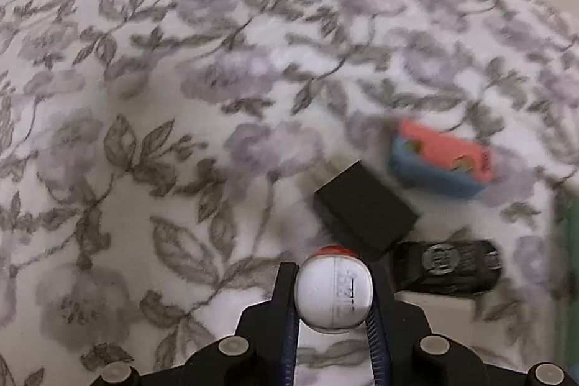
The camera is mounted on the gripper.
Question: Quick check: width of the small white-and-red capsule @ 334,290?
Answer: 2.1 cm

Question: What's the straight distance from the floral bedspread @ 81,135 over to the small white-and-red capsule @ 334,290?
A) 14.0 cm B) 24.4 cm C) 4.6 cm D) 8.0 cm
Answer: B)

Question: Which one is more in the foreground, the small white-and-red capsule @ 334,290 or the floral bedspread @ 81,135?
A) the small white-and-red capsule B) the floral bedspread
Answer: A)

